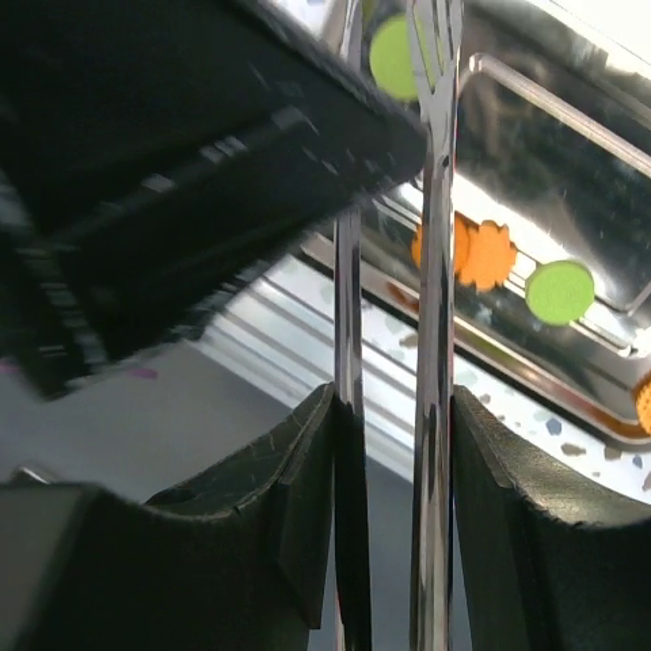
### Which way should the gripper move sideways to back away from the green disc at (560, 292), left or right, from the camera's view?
left

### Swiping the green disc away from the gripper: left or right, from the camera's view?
right

